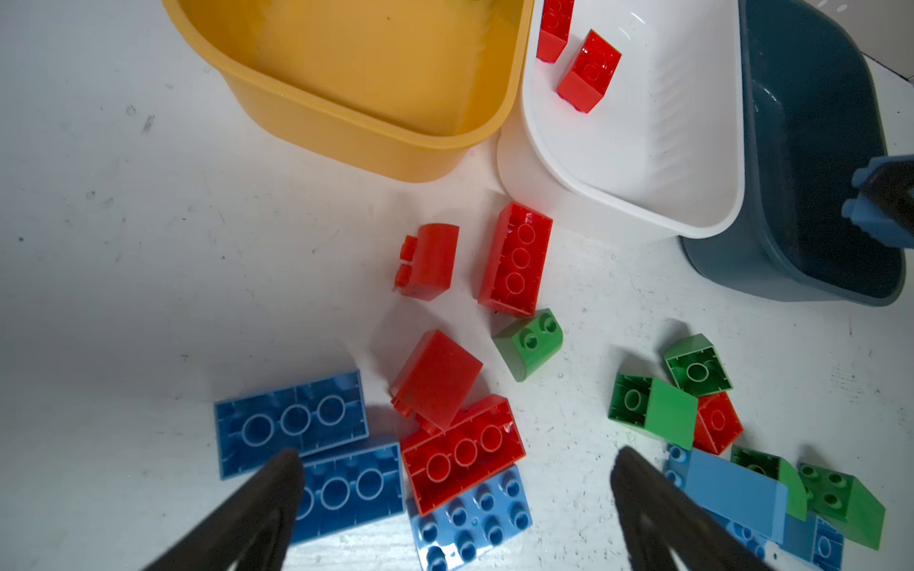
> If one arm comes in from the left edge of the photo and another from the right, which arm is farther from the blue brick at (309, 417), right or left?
Right
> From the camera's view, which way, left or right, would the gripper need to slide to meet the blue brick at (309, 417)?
Left
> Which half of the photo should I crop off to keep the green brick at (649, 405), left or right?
Left
